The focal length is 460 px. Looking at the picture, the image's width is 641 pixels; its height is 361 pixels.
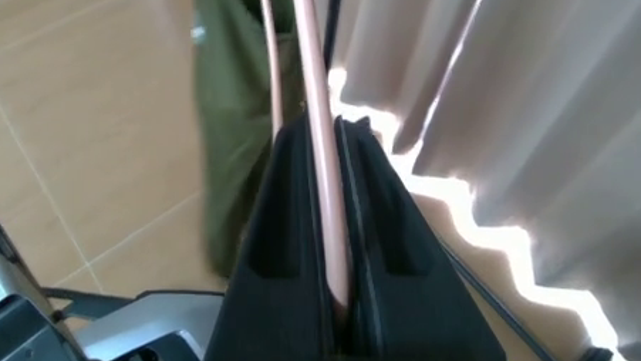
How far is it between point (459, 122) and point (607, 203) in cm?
29.2

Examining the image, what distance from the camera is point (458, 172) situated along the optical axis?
107.0cm

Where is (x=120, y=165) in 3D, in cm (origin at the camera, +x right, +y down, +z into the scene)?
(-52.9, -3.9, 118.0)

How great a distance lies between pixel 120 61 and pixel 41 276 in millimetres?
653

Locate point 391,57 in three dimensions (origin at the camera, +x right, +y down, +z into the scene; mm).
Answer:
(147, -257, 956)

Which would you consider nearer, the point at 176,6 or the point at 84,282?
the point at 84,282

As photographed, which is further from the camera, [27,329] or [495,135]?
[495,135]

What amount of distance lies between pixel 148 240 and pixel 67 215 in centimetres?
22.8

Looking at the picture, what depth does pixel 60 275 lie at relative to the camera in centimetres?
105.1

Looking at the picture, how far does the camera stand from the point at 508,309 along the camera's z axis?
101.4 cm

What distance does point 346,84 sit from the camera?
3.868 feet

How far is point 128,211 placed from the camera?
3.694ft

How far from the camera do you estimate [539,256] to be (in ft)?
3.443

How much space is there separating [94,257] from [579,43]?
3.487 feet

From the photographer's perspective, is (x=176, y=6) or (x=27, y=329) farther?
(x=176, y=6)

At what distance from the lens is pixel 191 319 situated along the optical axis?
74.7 centimetres

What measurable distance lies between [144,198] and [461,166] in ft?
2.516

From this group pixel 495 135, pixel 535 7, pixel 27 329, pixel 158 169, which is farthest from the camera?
pixel 158 169

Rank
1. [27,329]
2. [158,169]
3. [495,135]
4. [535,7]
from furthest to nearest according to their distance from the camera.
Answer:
[158,169] → [495,135] → [535,7] → [27,329]

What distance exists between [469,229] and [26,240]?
41.90 inches

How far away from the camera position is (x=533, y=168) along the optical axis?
889 mm

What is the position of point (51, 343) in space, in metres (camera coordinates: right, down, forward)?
(-0.229, 0.139, 0.383)

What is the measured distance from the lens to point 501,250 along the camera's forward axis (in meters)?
1.071
